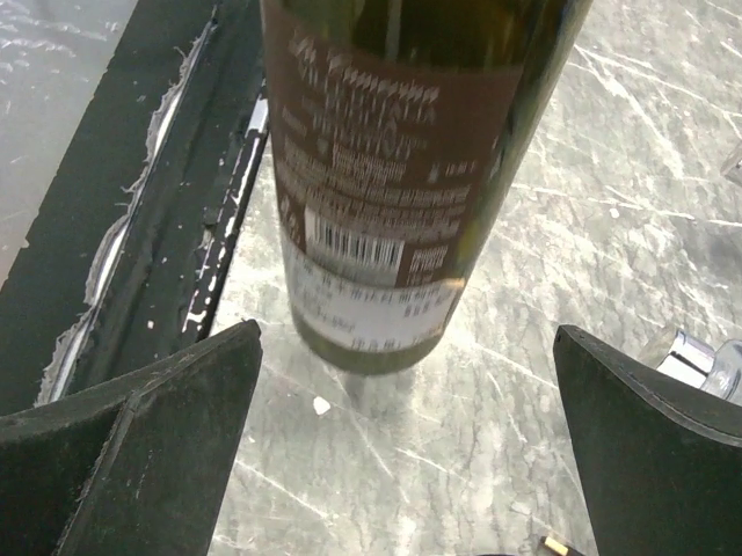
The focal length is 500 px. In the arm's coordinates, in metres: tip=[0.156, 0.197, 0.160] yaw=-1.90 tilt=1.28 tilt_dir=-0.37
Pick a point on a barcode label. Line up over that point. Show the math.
Barcode label: pixel (370, 249)
Going straight down, the gripper lands at: (393, 372)
Offset right in the image ≈ -0.011 m
Offset up in the image ≈ 0.020 m
Image right, in the arm's axes = (cos(yaw), sin(yaw)) = (cos(-1.90), sin(-1.90)) = (-0.323, -0.946)
Image up, in the arm's axes = (-sin(yaw), cos(yaw)) = (0.946, -0.323)
Move = offset right · image right + offset up · image up = -0.011 · (-0.323, -0.946) + 0.020 · (0.946, -0.323) = (0.022, 0.004) m
Goal = tip + move = (0.156, 0.197) + (0.022, 0.004) = (0.178, 0.201) m
Distance to move = √(0.022² + 0.004²) = 0.022 m
Lined up before the move (within 0.02 m)? 0.022 ≥ 0.02, so no
